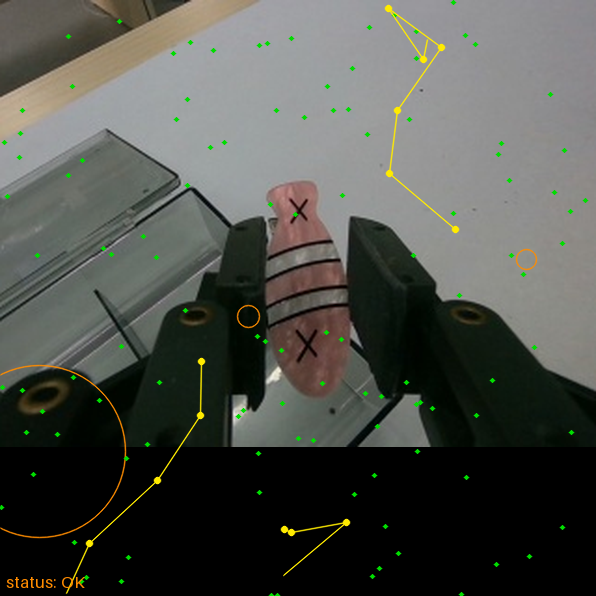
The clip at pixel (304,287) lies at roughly 9.1 cm from the camera.
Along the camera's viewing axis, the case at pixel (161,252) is 19.5 cm out.
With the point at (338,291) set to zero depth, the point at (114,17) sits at 176.6 cm.
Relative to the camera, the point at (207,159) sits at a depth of 25.8 cm.
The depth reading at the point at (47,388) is 5.7 cm.
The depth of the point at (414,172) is 24.2 cm.
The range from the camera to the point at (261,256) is 8.8 cm.
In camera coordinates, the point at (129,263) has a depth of 18.4 cm.
